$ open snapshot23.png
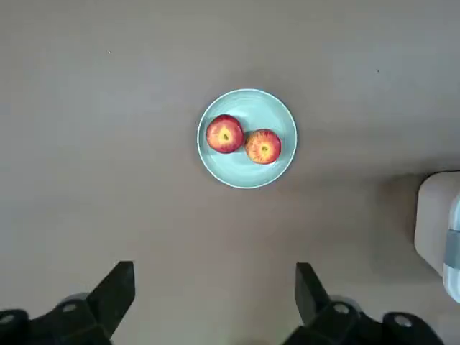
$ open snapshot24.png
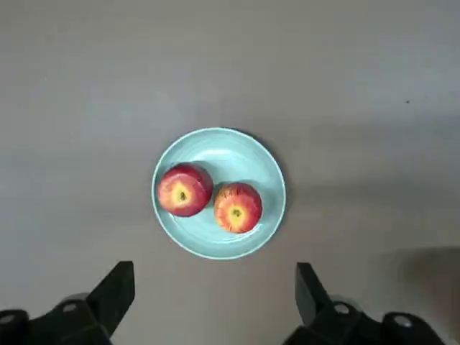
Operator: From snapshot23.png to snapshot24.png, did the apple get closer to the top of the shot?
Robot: No
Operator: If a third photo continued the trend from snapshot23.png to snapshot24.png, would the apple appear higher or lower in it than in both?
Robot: Lower
